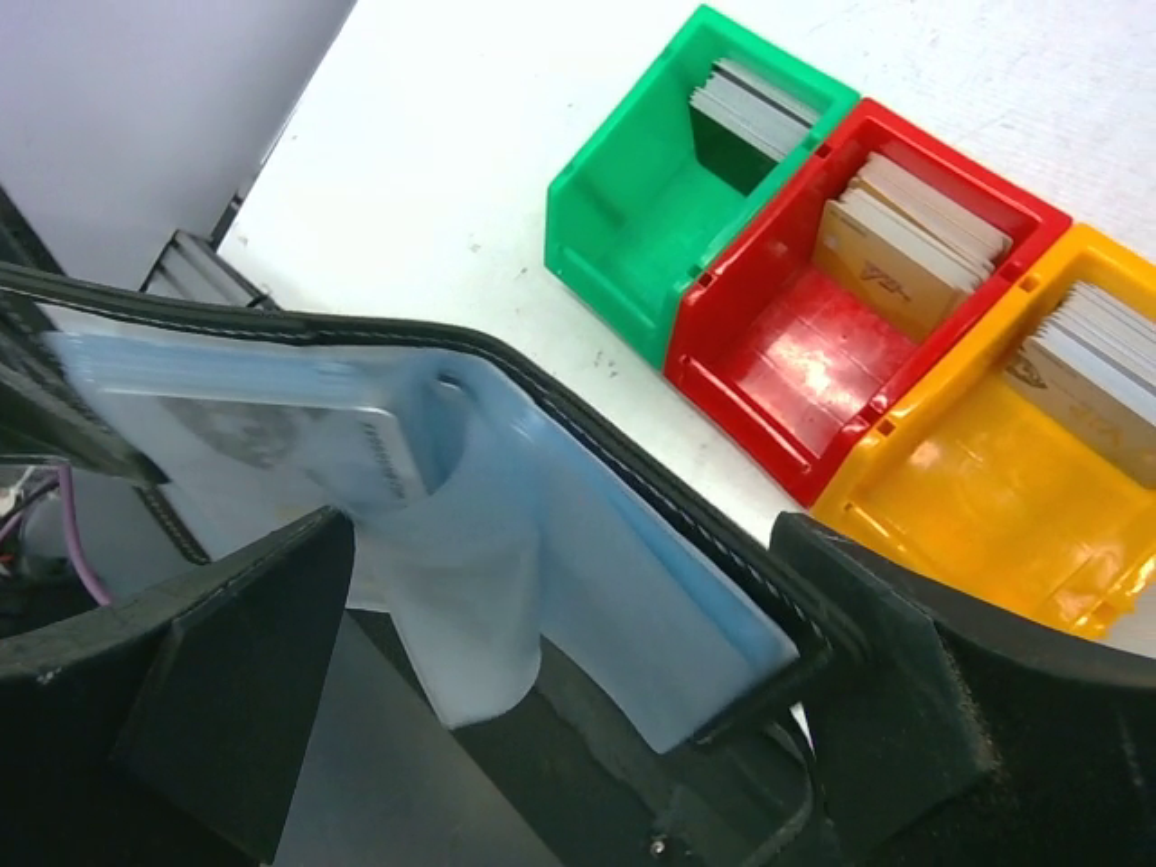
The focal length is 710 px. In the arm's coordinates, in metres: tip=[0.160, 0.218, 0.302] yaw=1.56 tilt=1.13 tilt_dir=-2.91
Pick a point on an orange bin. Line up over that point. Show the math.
Orange bin: at (965, 486)
Spot straight below the gripper: (560, 520)
Gap right in the image ≈ 0.090 m
Gap up in the image ≈ 0.036 m
Image right, in the arm's axes = (cos(yaw), sin(yaw)) = (cos(1.56), sin(1.56)) = (0.011, 1.000)
Image up, in the arm's axes = (-sin(yaw), cos(yaw)) = (-1.000, 0.011)
Move = gap right × image right + gap up × image up = 0.090 × (0.011, 1.000) + 0.036 × (-1.000, 0.011) = (-0.035, 0.090) m
Goal = tip + move = (0.160, 0.218) + (-0.035, 0.090) = (0.125, 0.308) m
Length of the move = √((-0.035)² + 0.090²) = 0.097 m
Lined up to begin with (within 0.02 m)? 0.097 ≥ 0.02, so no
